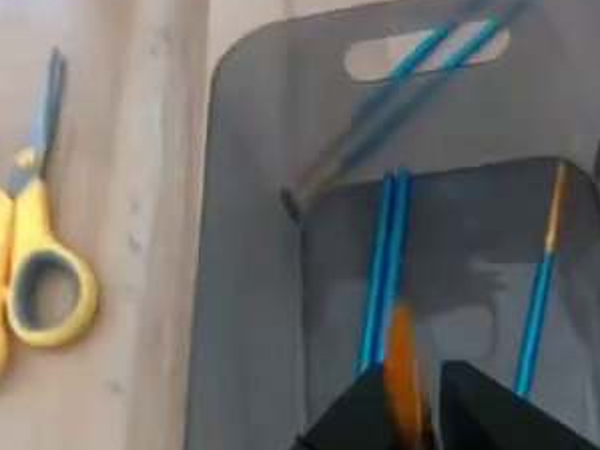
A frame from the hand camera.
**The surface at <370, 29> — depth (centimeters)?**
Around 22.1 cm.

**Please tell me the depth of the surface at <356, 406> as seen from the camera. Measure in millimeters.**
About 83 mm.

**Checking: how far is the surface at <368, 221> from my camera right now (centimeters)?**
26.8 cm or so.

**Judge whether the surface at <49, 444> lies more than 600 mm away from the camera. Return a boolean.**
False

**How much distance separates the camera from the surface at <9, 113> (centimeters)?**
36.5 cm from the camera.

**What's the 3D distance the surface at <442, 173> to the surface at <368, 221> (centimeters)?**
Estimated: 3.8 cm.

